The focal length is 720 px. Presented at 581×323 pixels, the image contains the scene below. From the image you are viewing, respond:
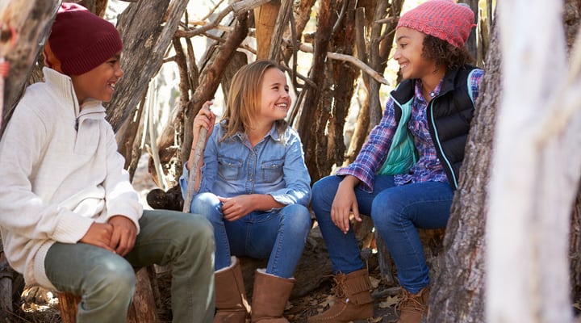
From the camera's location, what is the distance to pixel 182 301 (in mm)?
2738

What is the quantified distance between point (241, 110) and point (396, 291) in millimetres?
1222

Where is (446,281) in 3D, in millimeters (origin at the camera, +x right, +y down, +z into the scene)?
(521, 400, 2389)

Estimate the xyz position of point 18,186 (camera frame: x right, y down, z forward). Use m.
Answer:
(-0.92, 0.08, 2.41)

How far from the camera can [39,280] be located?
246 cm

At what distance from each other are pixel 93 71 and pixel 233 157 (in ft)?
3.26

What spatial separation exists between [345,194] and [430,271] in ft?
2.33

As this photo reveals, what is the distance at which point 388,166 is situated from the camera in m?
3.53

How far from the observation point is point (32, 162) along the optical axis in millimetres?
2500

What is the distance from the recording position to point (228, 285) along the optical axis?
328 cm

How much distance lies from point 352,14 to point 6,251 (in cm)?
273

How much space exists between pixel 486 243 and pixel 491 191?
0.53ft

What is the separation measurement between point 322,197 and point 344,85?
4.98ft

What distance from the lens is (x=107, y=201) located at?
2639 millimetres

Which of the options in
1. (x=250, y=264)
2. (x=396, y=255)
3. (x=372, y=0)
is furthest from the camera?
(x=372, y=0)

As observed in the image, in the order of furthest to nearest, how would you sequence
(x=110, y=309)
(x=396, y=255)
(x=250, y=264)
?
1. (x=250, y=264)
2. (x=396, y=255)
3. (x=110, y=309)

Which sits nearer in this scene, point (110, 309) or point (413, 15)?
point (110, 309)

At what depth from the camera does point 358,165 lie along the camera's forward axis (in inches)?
135

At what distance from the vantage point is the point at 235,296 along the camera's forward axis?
3291mm

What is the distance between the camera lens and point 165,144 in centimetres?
527

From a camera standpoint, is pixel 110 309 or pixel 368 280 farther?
pixel 368 280

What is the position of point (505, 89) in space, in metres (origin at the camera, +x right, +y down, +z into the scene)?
(0.40, -0.14, 1.34)

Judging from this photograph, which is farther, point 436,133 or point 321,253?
point 321,253
